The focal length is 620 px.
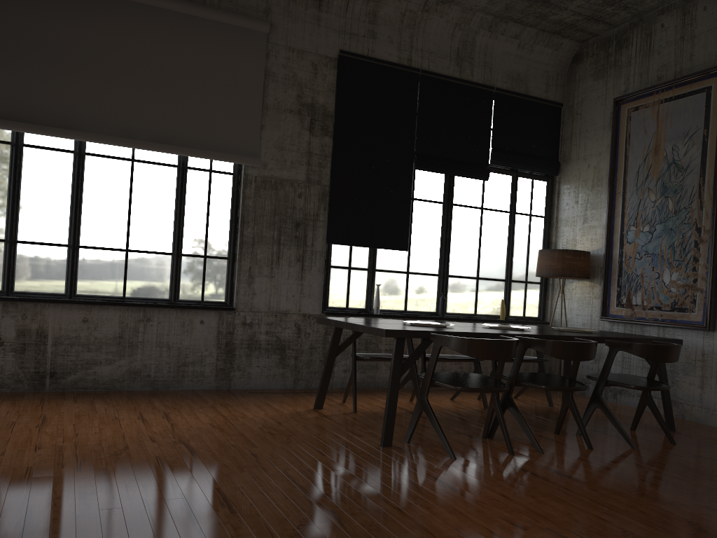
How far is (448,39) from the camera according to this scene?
28.7 ft

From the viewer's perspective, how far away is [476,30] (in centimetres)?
882

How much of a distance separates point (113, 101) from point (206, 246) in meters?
1.90

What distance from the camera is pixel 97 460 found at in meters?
4.38

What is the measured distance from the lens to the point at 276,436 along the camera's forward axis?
5387mm

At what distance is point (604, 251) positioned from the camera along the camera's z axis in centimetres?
863

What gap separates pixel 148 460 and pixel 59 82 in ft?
14.5

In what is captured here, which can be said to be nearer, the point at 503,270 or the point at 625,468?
the point at 625,468

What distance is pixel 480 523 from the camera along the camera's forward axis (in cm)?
363

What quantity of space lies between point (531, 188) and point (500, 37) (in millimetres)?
2263

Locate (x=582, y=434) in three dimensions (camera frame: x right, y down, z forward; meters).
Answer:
(2.09, 1.36, 5.78)

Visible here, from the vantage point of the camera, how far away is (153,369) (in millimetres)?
7179

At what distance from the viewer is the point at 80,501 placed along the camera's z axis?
3.57 m

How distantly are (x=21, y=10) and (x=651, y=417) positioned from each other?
331 inches

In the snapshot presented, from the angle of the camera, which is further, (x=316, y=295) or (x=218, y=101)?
(x=316, y=295)

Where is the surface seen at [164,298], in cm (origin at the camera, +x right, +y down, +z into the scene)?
(-229, 11, 731)

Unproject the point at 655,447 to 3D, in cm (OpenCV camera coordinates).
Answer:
(284, 151, 592)

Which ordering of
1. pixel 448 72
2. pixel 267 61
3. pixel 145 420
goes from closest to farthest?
1. pixel 145 420
2. pixel 267 61
3. pixel 448 72

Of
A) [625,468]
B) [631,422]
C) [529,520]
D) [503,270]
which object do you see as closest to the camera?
[529,520]

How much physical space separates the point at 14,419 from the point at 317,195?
168 inches

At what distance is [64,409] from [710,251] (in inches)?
282

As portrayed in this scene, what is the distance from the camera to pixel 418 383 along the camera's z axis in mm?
7089

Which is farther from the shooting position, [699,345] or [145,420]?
[699,345]
